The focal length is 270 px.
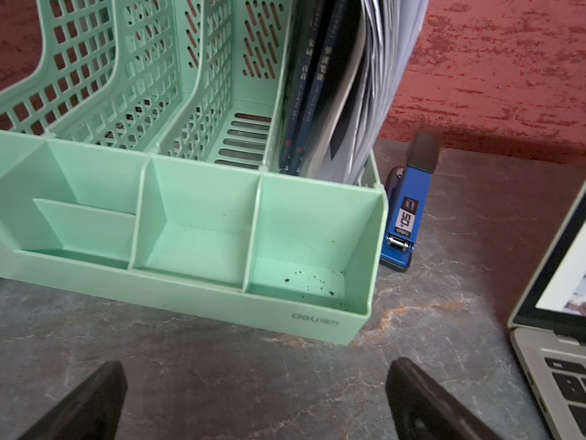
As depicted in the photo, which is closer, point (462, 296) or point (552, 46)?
point (462, 296)

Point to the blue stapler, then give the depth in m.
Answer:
[403,214], 0.259 m

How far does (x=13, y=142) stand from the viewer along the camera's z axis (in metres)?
0.17

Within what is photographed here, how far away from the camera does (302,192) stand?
194 mm

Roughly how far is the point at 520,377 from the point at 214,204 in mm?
250

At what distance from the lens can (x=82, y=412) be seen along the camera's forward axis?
2.59 inches

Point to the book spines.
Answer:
(308, 81)

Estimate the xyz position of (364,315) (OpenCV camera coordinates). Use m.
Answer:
(0.044, 0.057, 0.183)

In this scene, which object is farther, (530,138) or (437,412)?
(530,138)

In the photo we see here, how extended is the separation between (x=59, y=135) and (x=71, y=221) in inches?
2.64

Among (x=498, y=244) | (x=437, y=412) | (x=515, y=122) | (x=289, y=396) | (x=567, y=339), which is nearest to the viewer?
(x=437, y=412)

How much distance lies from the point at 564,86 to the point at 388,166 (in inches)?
9.65

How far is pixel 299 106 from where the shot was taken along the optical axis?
0.748 feet

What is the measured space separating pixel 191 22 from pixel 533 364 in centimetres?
47.3

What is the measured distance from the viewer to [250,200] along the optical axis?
19.9 centimetres

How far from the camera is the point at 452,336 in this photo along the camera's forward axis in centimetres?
23.2

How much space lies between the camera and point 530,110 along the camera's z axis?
16.77 inches

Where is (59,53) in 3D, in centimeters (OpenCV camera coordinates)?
(-24.9, -16.6, 25.9)

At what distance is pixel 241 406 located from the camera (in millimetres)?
172
